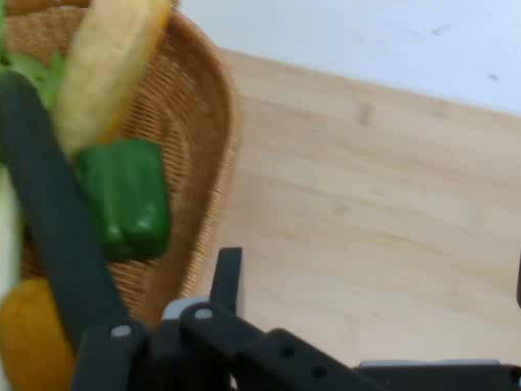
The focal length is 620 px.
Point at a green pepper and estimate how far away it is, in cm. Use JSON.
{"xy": [120, 172], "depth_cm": 43.5}
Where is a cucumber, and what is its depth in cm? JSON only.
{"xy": [63, 231], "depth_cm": 38.7}
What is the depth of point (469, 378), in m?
0.11
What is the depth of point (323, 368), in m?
0.11
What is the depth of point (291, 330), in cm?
46.0
